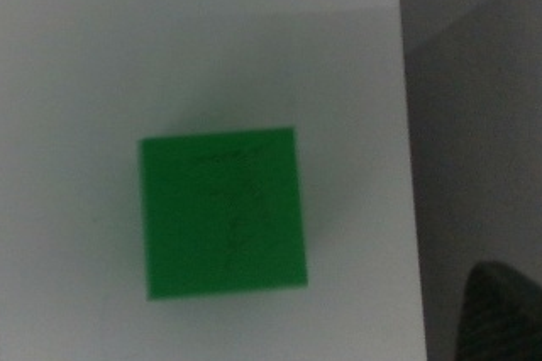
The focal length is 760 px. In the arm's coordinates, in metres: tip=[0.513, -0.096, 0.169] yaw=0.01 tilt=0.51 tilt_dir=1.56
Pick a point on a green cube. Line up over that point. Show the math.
Green cube: pixel (221, 214)
Spot straight below the gripper: (201, 282)
Gap right in the picture ≈ 0.006 m
Gap up in the picture ≈ 0.021 m
Picture right, in the arm's axes = (cos(yaw), sin(yaw)) = (cos(0.01), sin(0.01)) = (1.000, 0.010)
Picture up, in the arm's axes = (-sin(yaw), cos(yaw)) = (-0.010, 1.000)
Move = gap right · picture right + gap up · picture up = 0.006 · (1.000, 0.010) + 0.021 · (-0.010, 1.000) = (0.006, 0.021) m
Target = tip + move = (0.513, -0.096) + (0.006, 0.021) = (0.519, -0.075) m
Length of the move = √(0.006² + 0.021²) = 0.022 m
Lined up to begin with (within 0.02 m)? 0.022 ≥ 0.02, so no
